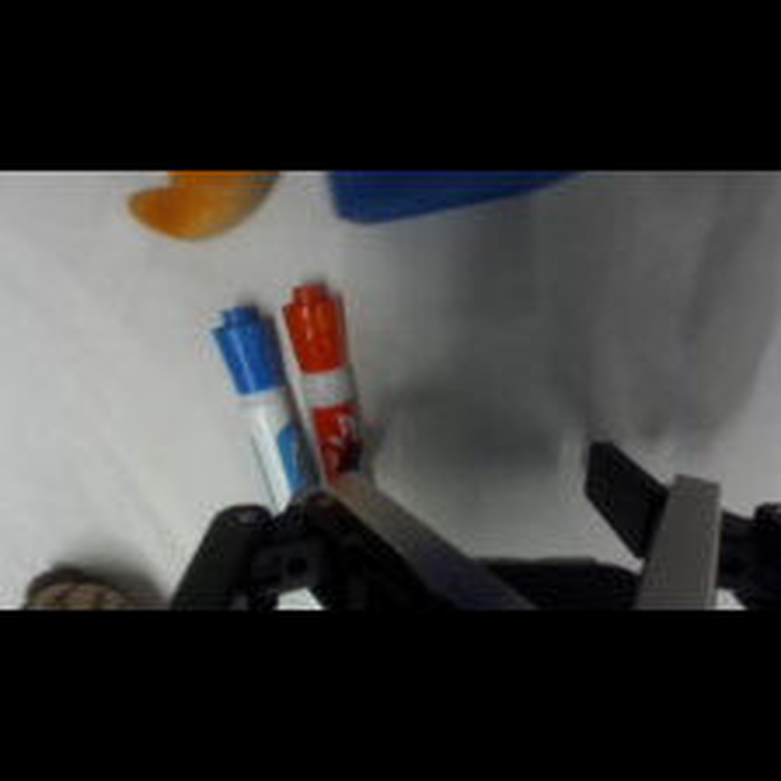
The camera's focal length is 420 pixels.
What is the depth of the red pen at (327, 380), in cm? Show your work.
Real size: about 1.6 cm
Edges: (305, 386), (349, 375)
Apparent size = sqrt((349 - 305)^2 + (386 - 375)^2) = 45 px
Depth = focal length * real size / apparent size = 420 * 1.6 / 45 = 14.9 cm
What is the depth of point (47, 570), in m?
0.19
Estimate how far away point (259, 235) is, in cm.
13.9
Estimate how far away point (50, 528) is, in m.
0.18
